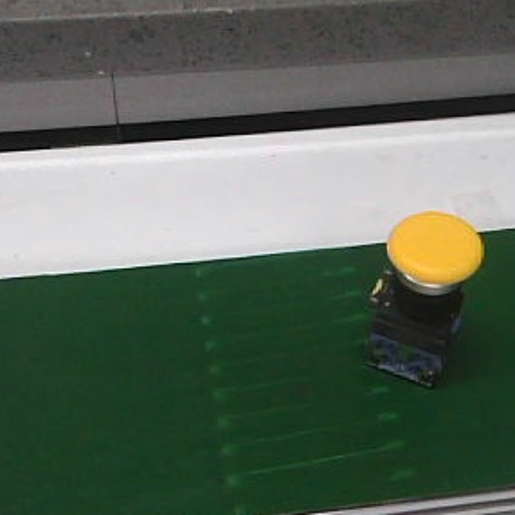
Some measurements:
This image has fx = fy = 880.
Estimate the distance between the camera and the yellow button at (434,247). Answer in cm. 35.5 cm.
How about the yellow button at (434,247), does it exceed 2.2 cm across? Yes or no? Yes.
